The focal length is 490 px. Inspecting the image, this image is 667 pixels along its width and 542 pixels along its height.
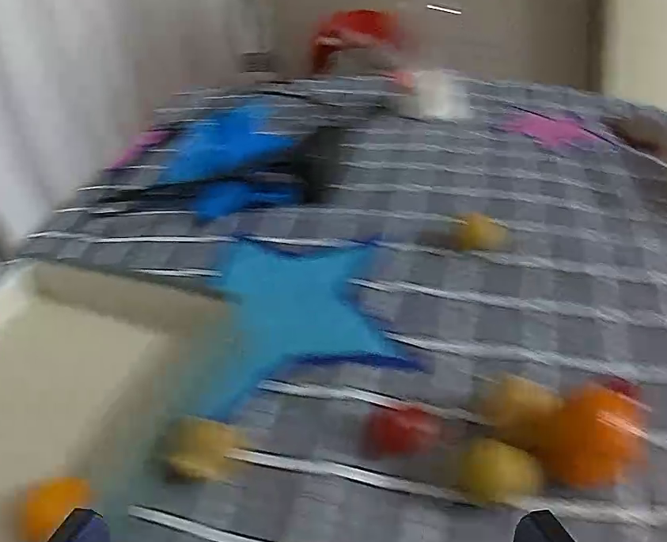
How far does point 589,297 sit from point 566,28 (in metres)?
1.40

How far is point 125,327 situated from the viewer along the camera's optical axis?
0.27m

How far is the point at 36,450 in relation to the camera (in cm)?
20.3

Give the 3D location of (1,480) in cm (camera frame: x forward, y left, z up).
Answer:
(19.0, 17.0, -9.8)

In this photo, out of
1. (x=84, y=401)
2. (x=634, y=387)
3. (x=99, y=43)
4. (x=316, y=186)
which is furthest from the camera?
(x=99, y=43)

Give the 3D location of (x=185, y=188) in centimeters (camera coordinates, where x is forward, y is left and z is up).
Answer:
(37.2, 11.5, 6.8)

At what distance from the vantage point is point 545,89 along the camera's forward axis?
1.736 ft

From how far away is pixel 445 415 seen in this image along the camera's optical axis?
0.653 ft

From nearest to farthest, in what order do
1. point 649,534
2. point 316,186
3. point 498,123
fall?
point 649,534 → point 316,186 → point 498,123

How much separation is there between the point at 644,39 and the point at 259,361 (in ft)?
4.83

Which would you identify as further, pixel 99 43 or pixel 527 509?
pixel 99 43

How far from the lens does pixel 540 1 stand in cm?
123.3

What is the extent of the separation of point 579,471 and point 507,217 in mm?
198

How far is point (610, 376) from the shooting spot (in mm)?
204

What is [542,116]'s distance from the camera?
0.46 metres

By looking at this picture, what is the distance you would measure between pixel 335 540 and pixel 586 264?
215 millimetres

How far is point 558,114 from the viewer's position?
1.531ft

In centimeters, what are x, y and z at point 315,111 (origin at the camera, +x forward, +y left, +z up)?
(51.8, 1.8, 17.6)

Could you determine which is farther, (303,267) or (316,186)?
(316,186)

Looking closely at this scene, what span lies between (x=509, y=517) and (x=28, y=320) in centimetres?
31.8

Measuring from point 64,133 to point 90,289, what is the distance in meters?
0.65

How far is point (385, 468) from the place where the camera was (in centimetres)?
18.2

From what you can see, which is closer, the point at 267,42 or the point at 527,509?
the point at 527,509
